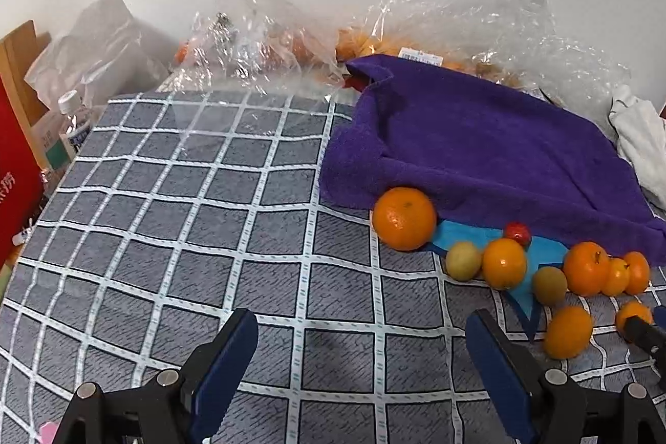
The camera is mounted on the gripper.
Wider than 8 cm? I mean the large round orange located at (403,218).
A: Yes B: No
=> B
Say which is more distant from the camera: the large round orange located at (403,218) or the purple towel.
A: the purple towel B: the large round orange
=> A
How much distance separates the camera from the grey checked cloth?
A: 13 cm B: 20 cm
=> A
